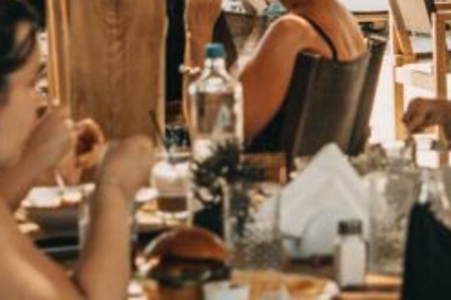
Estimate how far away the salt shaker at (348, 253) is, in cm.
435.7
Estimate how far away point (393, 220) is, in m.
4.568
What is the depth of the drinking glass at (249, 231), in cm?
442.1
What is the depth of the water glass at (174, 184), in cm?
524.8
